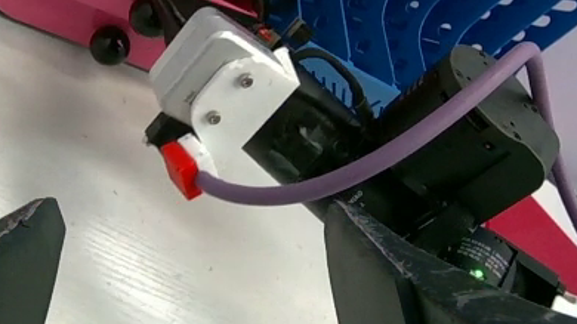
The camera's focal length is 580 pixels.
<question>How much is the width of the black knob seen at (110, 45)? A rough figure will do.</question>
<answer>3 centimetres</answer>
